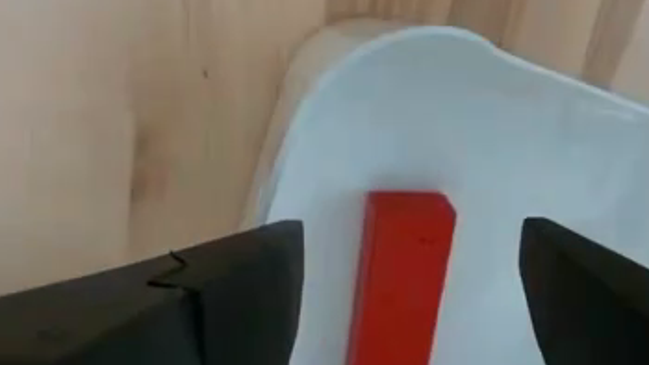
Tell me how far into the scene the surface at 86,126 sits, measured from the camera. around 178 mm
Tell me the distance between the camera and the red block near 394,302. around 201 mm
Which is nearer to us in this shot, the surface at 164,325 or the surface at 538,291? the surface at 164,325
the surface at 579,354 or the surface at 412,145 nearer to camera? the surface at 579,354
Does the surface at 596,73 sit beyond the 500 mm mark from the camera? no
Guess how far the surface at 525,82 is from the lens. around 194 mm
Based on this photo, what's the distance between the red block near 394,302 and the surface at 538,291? around 109 mm
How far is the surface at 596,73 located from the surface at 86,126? around 165 mm
